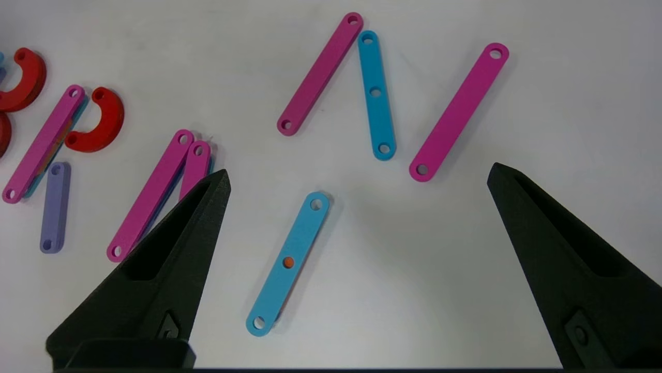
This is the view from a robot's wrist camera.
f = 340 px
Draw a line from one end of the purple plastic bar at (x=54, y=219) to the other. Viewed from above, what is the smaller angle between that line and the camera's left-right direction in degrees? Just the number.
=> 88
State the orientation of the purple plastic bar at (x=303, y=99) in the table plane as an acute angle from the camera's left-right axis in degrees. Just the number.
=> 58
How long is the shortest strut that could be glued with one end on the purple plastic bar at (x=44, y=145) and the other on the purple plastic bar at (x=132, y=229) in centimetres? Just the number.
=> 11.2
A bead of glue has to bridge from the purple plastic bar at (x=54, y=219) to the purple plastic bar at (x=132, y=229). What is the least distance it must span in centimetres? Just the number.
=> 5.4
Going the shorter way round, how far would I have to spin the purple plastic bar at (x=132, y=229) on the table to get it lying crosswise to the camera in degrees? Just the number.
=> 62
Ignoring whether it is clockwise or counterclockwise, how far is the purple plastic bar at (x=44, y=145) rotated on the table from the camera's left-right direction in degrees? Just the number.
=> 64
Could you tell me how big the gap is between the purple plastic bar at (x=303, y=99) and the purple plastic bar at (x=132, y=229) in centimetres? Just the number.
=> 7.7
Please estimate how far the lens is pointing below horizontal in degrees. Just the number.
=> 75
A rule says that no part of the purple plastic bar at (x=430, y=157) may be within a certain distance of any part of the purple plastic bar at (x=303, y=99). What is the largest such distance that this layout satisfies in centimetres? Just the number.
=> 9.7
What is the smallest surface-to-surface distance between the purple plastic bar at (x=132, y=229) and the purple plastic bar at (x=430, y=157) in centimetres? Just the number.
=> 18.9
